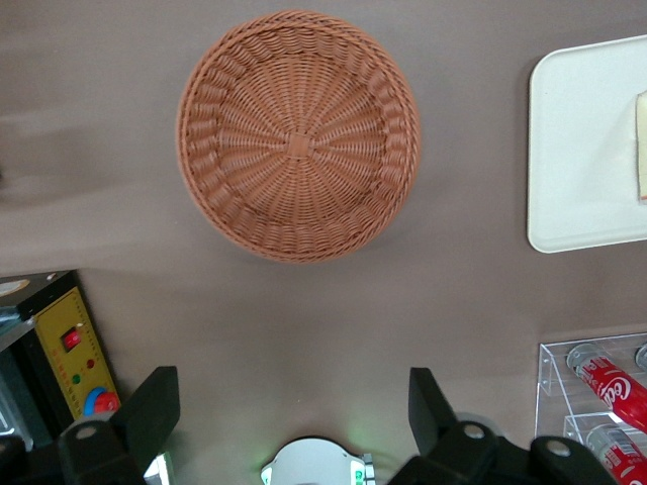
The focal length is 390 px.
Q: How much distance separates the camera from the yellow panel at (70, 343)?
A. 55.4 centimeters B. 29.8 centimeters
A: A.
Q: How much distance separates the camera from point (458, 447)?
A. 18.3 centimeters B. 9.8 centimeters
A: B.
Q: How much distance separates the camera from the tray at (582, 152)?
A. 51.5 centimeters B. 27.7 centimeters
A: A.
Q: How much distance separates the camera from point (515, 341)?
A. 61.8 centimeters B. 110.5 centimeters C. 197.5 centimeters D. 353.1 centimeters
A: A.
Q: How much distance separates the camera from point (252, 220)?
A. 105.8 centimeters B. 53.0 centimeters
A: B.
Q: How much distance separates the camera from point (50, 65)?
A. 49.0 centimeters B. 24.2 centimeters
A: A.
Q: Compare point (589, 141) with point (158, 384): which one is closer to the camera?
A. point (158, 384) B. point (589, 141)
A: A.
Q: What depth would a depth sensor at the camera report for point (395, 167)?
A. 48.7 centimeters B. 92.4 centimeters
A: A.
